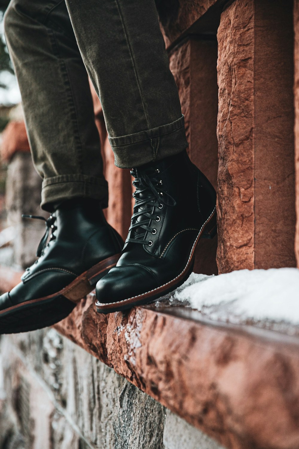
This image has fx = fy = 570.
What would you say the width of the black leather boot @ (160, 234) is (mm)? 126
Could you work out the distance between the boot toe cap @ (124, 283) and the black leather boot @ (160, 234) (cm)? 12.8
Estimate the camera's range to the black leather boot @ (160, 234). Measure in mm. 1021
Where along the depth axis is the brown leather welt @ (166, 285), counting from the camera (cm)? 98.5
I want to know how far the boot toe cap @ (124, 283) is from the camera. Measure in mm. 942
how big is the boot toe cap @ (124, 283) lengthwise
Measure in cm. 10.1
